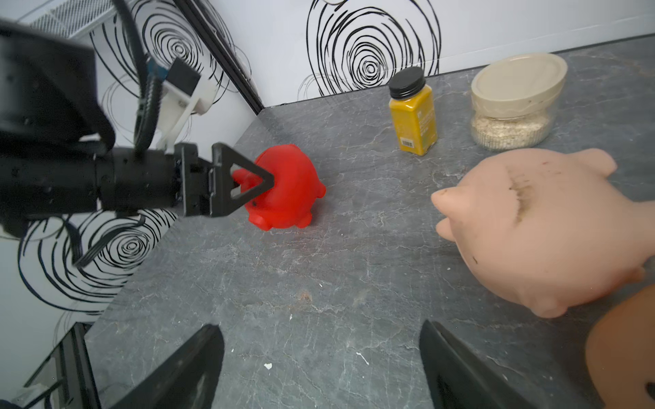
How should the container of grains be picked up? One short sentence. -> Grip it gently around the sides and keep it upright so nothing spills.
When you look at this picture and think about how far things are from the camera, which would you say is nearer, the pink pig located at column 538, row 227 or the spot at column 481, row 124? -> The pink pig located at column 538, row 227 is nearer the lens.
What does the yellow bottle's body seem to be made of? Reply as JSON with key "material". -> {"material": "plastic"}
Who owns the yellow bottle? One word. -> Unknown
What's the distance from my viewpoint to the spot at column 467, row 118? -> Roughly 339 millimeters from the viewpoint.
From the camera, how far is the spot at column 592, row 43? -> It's 329 millimeters away.
